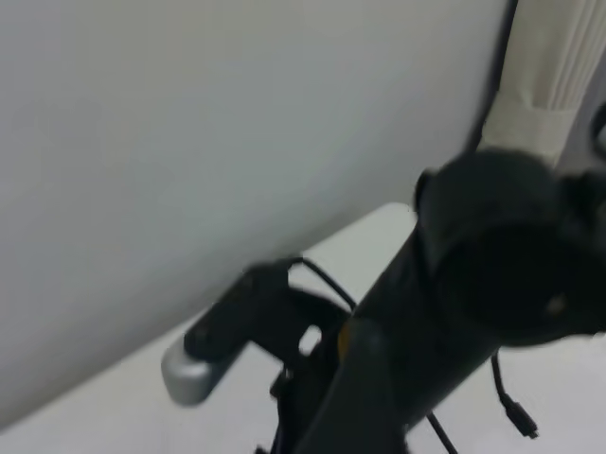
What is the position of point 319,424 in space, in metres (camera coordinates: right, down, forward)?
(0.002, 0.028, 0.087)

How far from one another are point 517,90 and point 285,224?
22.20 inches

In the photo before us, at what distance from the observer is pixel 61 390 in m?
0.70

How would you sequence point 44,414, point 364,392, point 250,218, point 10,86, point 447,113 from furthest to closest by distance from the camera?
point 447,113, point 250,218, point 44,414, point 10,86, point 364,392

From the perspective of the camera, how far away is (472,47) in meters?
1.02

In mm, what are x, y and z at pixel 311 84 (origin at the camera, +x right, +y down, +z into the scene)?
(2, -193, 747)

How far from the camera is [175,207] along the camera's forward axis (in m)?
0.68

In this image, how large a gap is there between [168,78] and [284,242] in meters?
0.37

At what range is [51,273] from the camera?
597 mm

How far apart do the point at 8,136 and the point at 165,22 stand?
0.568 feet

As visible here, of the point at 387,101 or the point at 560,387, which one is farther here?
the point at 387,101

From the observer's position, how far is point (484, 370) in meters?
0.70

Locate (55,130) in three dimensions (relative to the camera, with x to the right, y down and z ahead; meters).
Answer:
(-0.225, -0.092, 0.518)

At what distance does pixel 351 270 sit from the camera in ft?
2.67

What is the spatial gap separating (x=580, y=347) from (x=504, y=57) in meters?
0.63

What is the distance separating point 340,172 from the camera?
91.2 centimetres

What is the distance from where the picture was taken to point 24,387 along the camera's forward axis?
0.65 meters

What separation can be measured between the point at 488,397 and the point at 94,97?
524 mm

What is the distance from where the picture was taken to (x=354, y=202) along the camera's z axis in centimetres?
99.7

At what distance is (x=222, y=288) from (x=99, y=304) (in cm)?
20.1

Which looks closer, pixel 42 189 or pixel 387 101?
pixel 42 189

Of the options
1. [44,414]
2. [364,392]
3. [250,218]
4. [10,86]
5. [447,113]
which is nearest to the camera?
[364,392]
